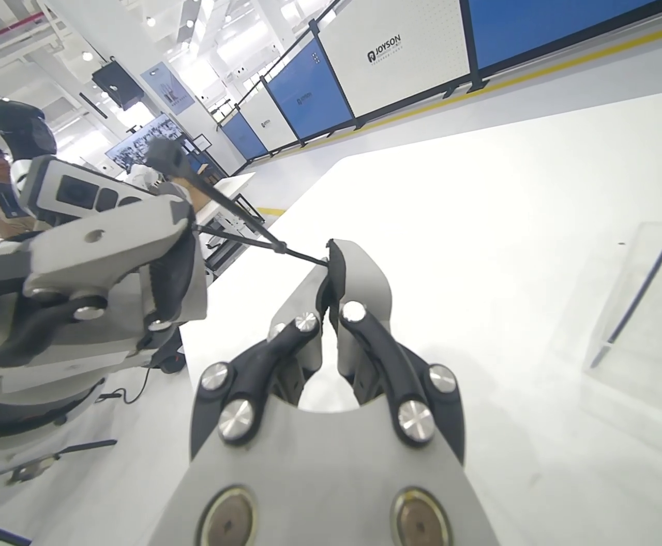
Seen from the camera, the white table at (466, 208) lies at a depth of 12 in.
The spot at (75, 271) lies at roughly 3 in from the camera.
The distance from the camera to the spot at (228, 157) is 171 in.
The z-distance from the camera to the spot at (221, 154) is 166 in.
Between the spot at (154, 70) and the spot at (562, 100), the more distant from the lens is the spot at (154, 70).
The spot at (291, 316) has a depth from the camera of 3 in.
